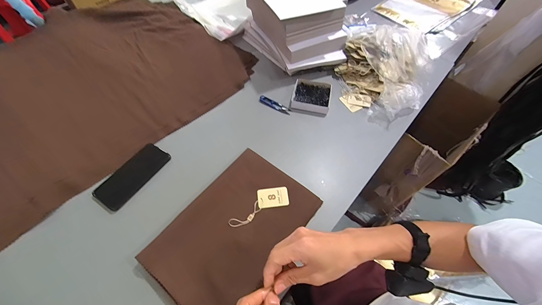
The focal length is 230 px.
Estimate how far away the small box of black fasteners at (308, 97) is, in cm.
66.2
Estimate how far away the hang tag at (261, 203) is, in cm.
48.0
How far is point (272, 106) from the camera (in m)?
0.647
